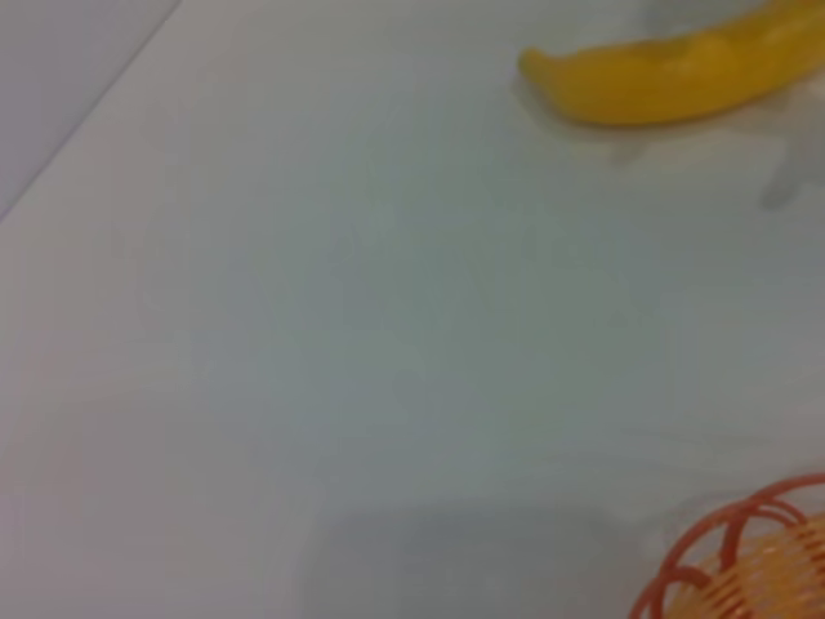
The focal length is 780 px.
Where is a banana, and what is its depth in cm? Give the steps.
Position in the image: (709, 71)
Edge pixels: (672, 38), (688, 118)
Apparent size = √((688 − 672)² + (118 − 38)²) = 82 px
Real size ≈ 3.6 cm
Depth = focal length × real size ÷ apparent size = 780 × 3.6 ÷ 82 = 34.2 cm
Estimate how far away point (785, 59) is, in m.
0.353
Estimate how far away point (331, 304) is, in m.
0.338
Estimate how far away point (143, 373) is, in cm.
33.3
